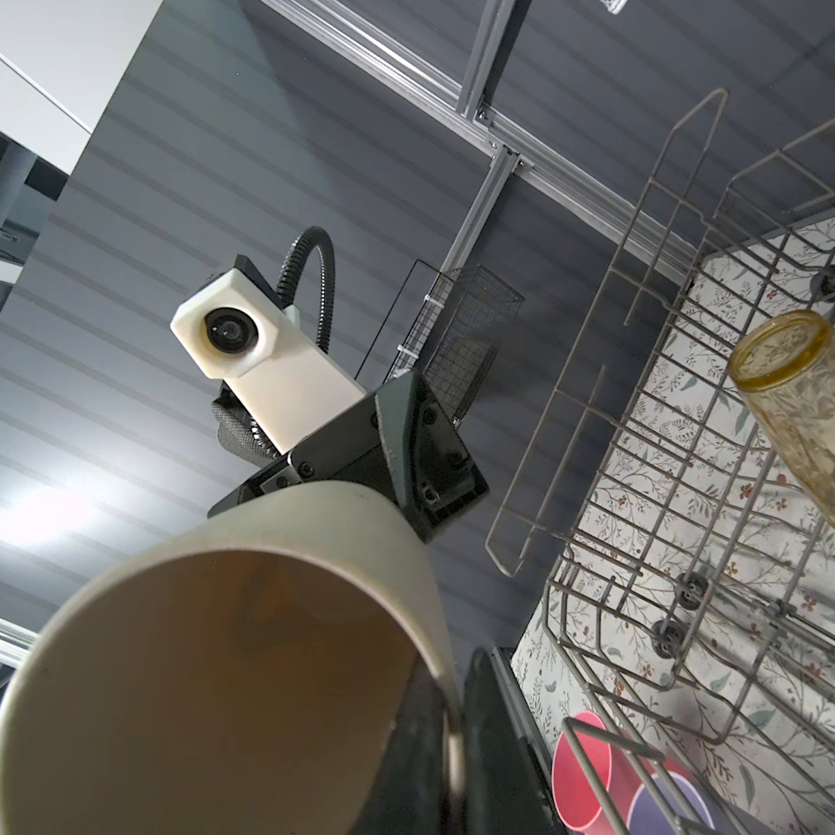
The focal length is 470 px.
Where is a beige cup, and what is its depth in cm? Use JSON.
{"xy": [198, 708], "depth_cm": 11.9}
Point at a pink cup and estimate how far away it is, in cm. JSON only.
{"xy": [570, 795], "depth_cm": 40.3}
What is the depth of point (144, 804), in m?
0.099
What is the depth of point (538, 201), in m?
0.811
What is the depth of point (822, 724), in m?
0.336
